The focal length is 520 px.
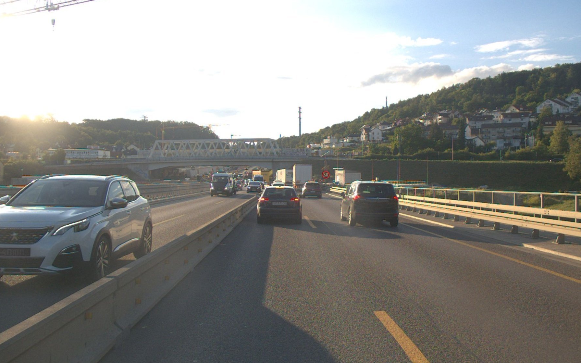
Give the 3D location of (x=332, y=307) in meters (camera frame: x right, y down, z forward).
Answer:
(0.52, 1.49, 6.50)

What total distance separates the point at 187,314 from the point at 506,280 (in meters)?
5.29

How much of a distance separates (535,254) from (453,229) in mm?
6392

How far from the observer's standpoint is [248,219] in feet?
72.6

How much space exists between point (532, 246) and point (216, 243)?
8004 millimetres

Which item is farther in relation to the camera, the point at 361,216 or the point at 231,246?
the point at 361,216

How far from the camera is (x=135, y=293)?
5.69 metres

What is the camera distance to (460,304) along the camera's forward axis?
6782 mm

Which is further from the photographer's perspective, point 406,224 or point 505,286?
point 406,224

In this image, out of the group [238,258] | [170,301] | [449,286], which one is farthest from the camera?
[238,258]

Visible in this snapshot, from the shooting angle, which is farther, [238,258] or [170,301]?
[238,258]

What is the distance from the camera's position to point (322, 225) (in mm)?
19111

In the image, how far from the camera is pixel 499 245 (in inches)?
536

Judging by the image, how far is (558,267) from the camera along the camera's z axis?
9.98 meters

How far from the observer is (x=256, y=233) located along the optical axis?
16.1m

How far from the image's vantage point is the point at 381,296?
7189 mm

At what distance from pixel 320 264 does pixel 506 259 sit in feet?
13.4

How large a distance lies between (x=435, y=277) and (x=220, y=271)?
366cm

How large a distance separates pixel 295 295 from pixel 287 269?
219 cm

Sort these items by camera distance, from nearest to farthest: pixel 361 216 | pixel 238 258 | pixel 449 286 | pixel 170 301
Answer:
pixel 170 301 → pixel 449 286 → pixel 238 258 → pixel 361 216

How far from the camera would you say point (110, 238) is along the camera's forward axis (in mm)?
8428

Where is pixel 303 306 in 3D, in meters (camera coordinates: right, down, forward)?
(0.16, 1.51, 6.63)

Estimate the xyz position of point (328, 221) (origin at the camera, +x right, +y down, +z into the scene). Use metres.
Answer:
(1.56, 1.56, 21.19)
